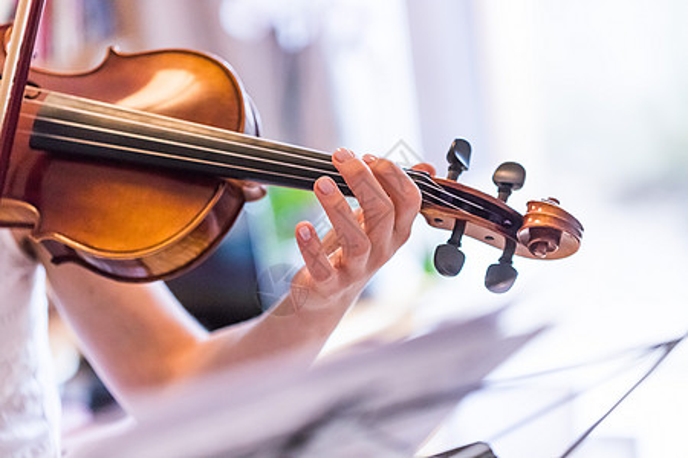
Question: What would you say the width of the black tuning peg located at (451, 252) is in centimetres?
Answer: Width-wise, the black tuning peg located at (451, 252) comes in at 1.8 cm.

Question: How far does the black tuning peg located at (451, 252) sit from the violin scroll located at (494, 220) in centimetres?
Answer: The actual distance between the violin scroll located at (494, 220) and the black tuning peg located at (451, 252) is close to 4.1 cm.

